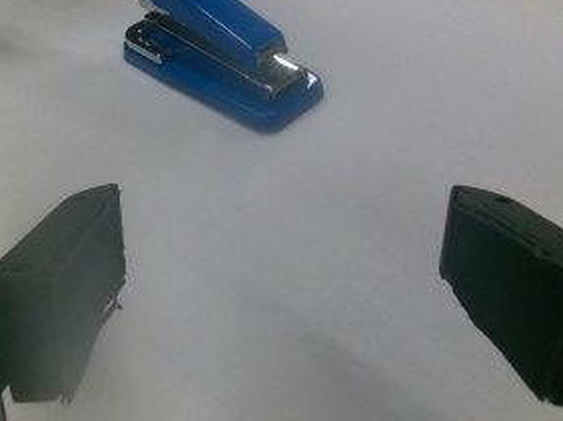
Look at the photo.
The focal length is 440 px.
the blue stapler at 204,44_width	5.6 centimeters.
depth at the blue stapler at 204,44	24.0 centimeters.
